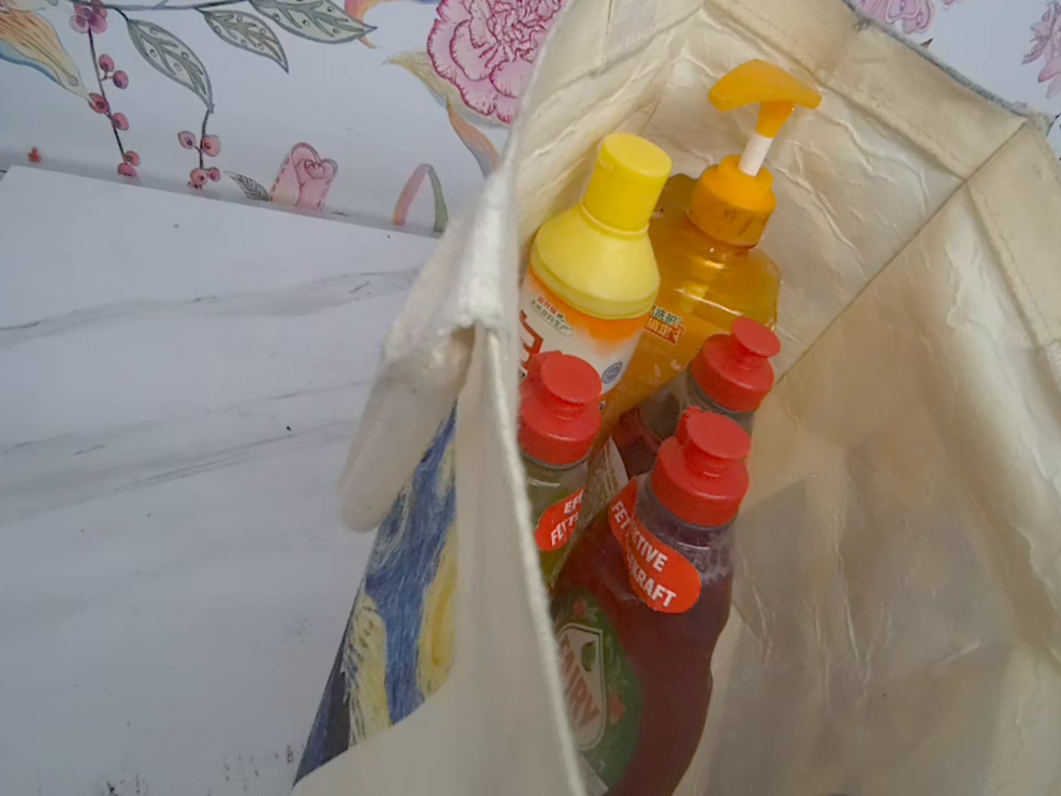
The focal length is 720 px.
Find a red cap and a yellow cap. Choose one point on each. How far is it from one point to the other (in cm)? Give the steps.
Red cap: at (557, 392), depth ≈ 22.5 cm
Yellow cap: at (629, 177), depth ≈ 25.9 cm
Offset across the image ≈ 7.9 cm
Depth offset = 25.9 − 22.5 = 3.4 cm
Total distance = √(offset across the image² + depth offset²) = √(7.9² + 3.4²) = 8.6 cm
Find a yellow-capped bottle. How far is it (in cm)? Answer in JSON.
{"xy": [723, 280], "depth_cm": 32.0}
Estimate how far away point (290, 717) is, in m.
0.34
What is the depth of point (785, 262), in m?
0.35
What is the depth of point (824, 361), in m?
0.35
